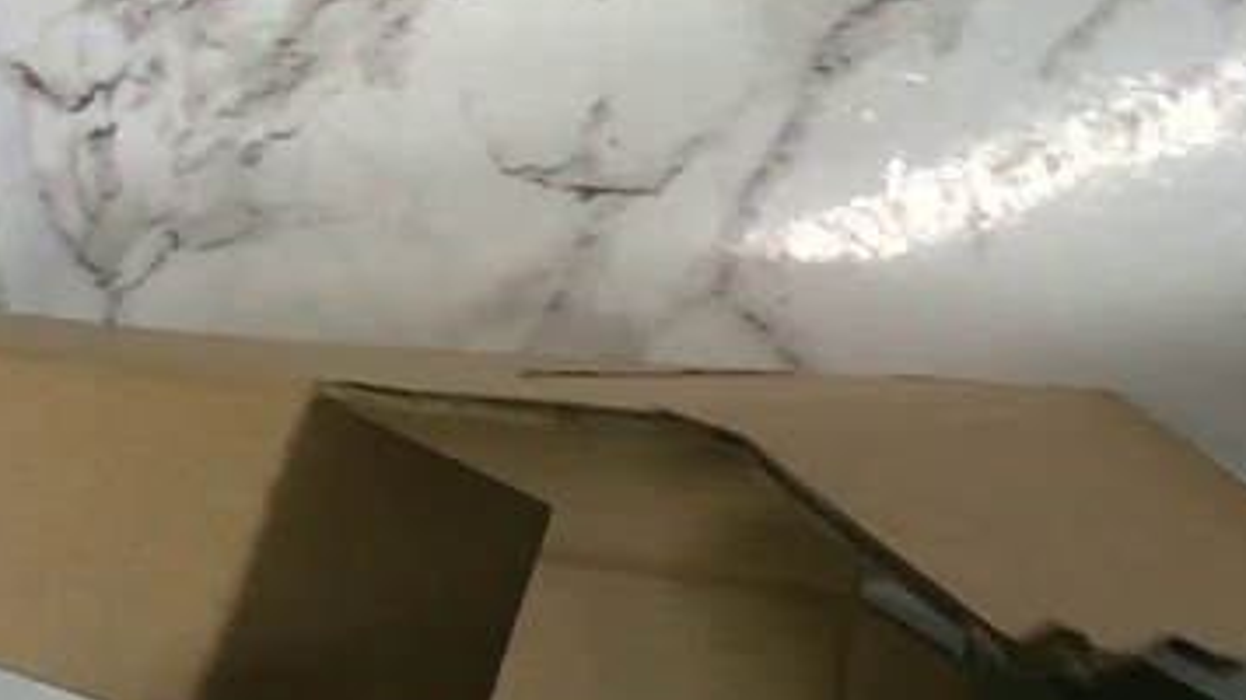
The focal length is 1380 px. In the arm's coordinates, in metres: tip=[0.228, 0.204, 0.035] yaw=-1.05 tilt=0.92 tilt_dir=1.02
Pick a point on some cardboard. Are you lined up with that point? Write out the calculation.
Cardboard: at (358, 491)
Spot straight below the gripper: (819, 556)
Error right in the image ≈ 0.009 m (as if seen from straight overhead; perspective puts the point's pixel left of the landing spot)
Error up in the image ≈ 0.020 m
Image right, in the arm's axes = (cos(yaw), sin(yaw)) = (cos(-1.05), sin(-1.05)) = (0.498, -0.867)
Image up, in the arm's axes = (-sin(yaw), cos(yaw)) = (0.867, 0.498)
Move = error right × image right + error up × image up = 0.009 × (0.498, -0.867) + 0.020 × (0.867, 0.498) = (0.022, 0.002) m
Target = tip + move = (0.228, 0.204) + (0.022, 0.002) = (0.250, 0.206) m
Length of the move = √(0.022² + 0.002²) = 0.022 m
Lined up (within 0.02 m)? 0.022 ≥ 0.02, so no
